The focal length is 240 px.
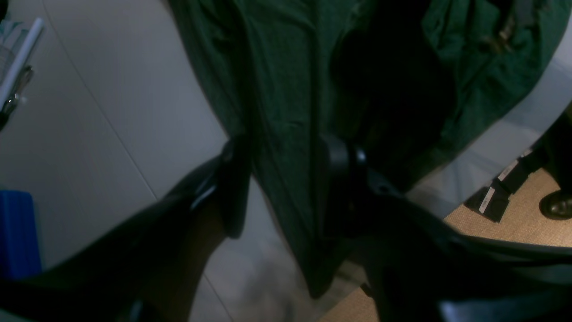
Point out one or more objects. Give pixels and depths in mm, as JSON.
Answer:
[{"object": "table", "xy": [111, 112], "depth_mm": 253}, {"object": "shirt", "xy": [286, 89], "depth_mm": 240}]

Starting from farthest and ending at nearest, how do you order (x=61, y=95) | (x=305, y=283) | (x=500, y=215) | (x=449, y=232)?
(x=500, y=215) → (x=61, y=95) → (x=305, y=283) → (x=449, y=232)

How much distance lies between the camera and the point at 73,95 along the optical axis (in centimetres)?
26.1

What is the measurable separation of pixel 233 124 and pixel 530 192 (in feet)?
3.714

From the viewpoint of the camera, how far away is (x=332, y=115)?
0.233 metres

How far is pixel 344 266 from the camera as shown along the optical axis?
0.206 metres

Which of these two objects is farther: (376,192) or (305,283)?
(305,283)

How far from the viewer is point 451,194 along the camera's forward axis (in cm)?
21.4

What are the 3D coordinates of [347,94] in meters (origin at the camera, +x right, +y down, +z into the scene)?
(0.055, -0.066, 0.233)

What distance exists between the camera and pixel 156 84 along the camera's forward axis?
0.255 m

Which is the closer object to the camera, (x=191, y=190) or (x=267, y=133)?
(x=191, y=190)

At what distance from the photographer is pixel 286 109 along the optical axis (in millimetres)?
236

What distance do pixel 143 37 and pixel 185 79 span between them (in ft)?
0.245

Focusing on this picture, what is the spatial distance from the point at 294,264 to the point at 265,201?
61 millimetres

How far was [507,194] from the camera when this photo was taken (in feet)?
2.783

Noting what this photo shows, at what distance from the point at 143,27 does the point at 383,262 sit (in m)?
0.328

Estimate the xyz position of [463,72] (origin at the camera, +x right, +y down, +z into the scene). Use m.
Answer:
(0.161, -0.085, 0.225)

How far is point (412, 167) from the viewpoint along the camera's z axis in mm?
218
